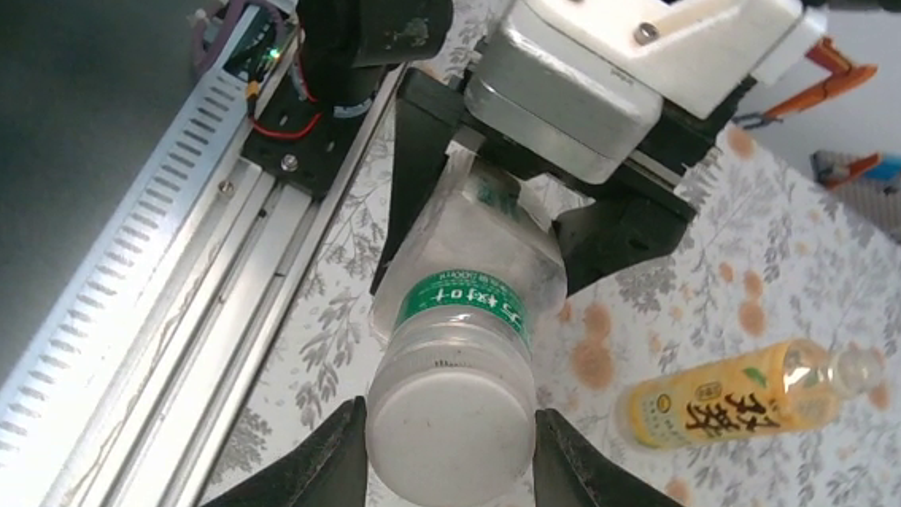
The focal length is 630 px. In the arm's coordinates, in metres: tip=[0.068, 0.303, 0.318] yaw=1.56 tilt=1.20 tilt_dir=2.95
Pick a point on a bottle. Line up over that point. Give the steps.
Bottle: at (784, 387)
Spot straight below the gripper: (453, 421)
Offset right in the image ≈ 0.297 m
Offset up in the image ≈ 0.064 m
Image right, in the arm's axes = (cos(yaw), sin(yaw)) = (cos(1.56), sin(1.56)) = (0.011, 1.000)
Image up, in the arm's axes = (-sin(yaw), cos(yaw)) = (-1.000, 0.011)
Move = offset right · image right + offset up · image up = 0.297 · (0.011, 1.000) + 0.064 · (-1.000, 0.011) = (-0.061, 0.298) m
Target = tip + move = (0.068, 0.303) + (-0.061, 0.298) = (0.007, 0.601) m
Distance to move = √((-0.061)² + 0.298²) = 0.304 m
Lined up to begin with (within 0.02 m)? 0.304 ≥ 0.02, so no
